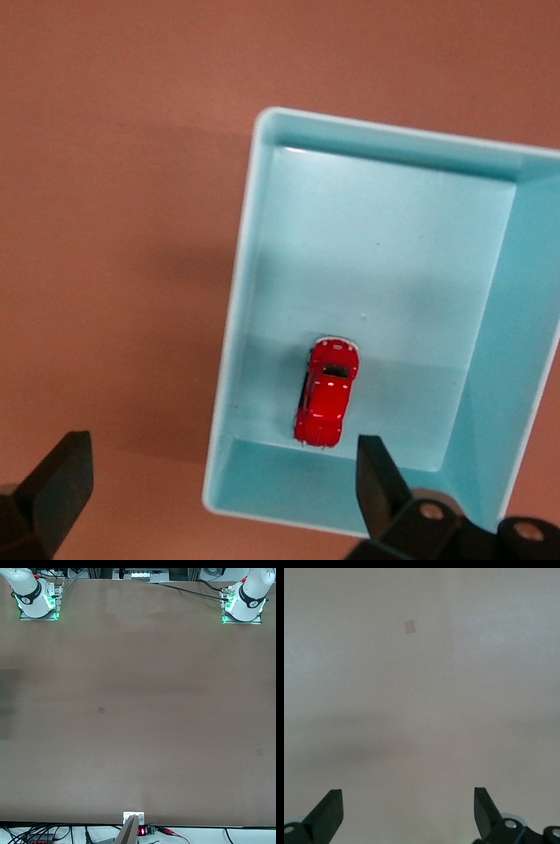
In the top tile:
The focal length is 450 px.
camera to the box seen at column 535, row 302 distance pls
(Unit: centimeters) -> 36.3 cm
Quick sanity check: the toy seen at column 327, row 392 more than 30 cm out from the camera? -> Yes
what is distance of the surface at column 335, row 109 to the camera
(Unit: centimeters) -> 40.1 cm
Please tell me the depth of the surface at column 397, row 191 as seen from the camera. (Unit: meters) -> 0.413 m
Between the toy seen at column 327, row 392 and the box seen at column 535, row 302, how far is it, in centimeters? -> 18.6 cm
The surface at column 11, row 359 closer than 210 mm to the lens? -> No
